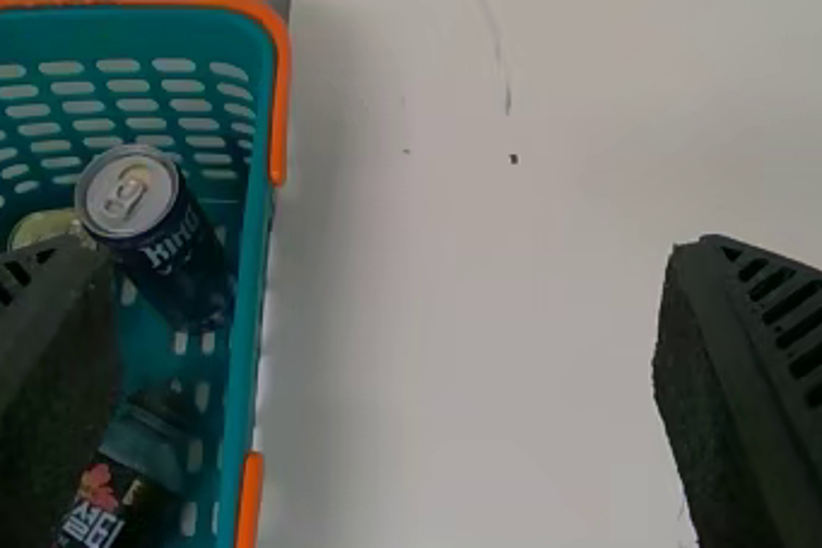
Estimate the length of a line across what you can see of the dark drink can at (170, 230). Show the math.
Physical size ~ 5.2 cm
Edges: (126, 271), (197, 206)
Apparent size = sqrt((197 - 126)**2 + (271 - 206)**2) = 96 px
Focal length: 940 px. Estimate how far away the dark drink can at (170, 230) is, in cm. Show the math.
Distance from the camera = focal length * physical size / apparent size = 940 * 5.2 / 96 = 50.9 cm
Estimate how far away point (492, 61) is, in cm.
53.5
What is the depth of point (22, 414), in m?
0.091
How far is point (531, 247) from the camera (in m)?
0.482
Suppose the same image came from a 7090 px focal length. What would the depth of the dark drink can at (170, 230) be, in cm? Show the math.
Distance from the camera = focal length * physical size / apparent size = 7090 * 5.2 / 96 = 384.0 cm
